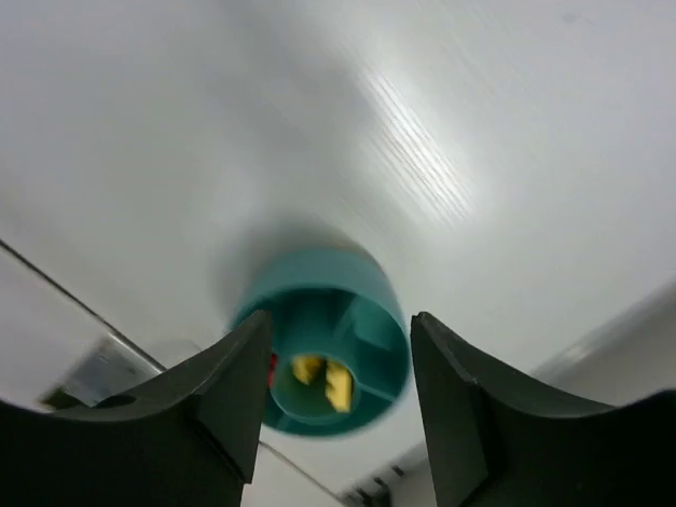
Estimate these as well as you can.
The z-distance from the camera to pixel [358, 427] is 35.6 centimeters.
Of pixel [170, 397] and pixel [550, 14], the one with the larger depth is pixel [550, 14].
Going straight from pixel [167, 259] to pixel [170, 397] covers 34.1 centimeters.
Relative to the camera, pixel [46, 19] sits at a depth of 31.9 centimeters.
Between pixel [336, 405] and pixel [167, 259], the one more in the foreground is pixel [336, 405].
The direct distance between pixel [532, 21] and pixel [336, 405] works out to 32.1 centimeters.
